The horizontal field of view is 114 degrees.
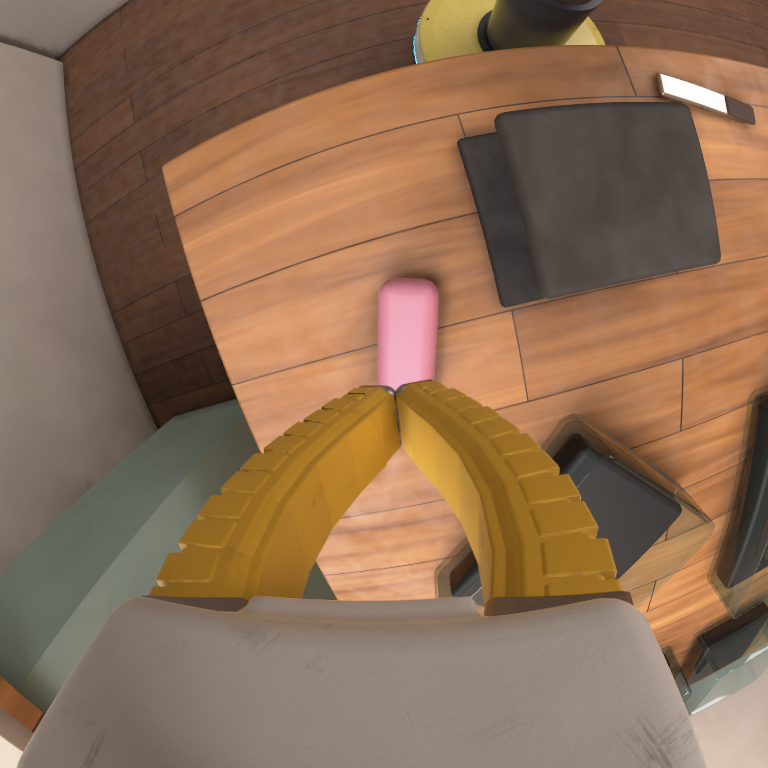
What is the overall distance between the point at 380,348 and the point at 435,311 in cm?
5.5

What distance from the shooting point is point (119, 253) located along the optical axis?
41.49 inches

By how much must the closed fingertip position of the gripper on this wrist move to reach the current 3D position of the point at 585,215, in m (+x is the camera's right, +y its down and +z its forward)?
(0.134, -0.131, 0.060)

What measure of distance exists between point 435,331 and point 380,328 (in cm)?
4.5

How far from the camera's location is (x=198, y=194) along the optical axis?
305mm

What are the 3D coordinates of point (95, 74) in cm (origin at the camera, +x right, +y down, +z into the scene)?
(-106.9, -114.6, 81.1)

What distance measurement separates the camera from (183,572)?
67mm

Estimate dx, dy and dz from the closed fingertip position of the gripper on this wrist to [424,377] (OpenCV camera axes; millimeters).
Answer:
(28, -19, 156)

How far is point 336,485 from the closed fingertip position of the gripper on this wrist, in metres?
0.055

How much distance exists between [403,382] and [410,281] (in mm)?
84

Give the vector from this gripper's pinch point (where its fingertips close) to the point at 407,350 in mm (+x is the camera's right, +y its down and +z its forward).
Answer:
(13, -41, 148)

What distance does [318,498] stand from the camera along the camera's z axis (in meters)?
0.111

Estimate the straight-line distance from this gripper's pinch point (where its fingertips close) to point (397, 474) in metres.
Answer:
0.236

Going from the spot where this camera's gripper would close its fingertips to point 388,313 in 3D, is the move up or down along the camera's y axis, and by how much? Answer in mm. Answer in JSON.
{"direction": "up", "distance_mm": 70}

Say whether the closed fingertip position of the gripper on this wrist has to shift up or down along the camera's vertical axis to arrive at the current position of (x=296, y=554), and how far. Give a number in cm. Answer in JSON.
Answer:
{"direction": "down", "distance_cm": 3.2}

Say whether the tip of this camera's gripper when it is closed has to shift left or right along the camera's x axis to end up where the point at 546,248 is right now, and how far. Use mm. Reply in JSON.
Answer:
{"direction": "right", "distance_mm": 105}

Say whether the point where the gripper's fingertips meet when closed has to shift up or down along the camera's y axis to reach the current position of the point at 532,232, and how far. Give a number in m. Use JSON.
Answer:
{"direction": "up", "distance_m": 0.117}

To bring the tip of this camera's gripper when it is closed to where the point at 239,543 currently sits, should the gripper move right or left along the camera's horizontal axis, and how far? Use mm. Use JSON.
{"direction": "left", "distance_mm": 38}

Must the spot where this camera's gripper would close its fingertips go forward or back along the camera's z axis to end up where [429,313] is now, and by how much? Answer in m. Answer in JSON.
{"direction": "forward", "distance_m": 0.138}

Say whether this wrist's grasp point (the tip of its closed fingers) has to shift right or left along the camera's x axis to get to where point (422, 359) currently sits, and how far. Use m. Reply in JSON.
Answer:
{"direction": "right", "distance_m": 0.025}
